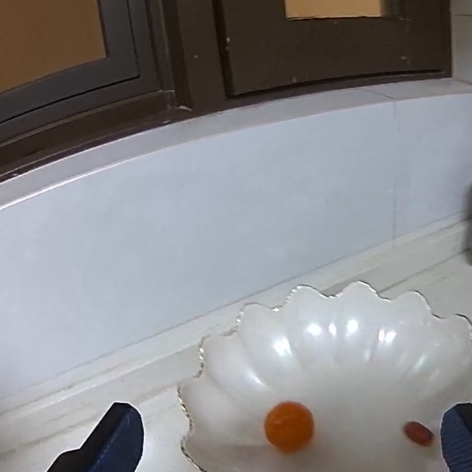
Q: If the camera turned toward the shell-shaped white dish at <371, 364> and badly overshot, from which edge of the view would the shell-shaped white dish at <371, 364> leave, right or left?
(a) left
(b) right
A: a
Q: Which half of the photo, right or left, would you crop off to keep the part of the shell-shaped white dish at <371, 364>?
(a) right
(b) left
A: b
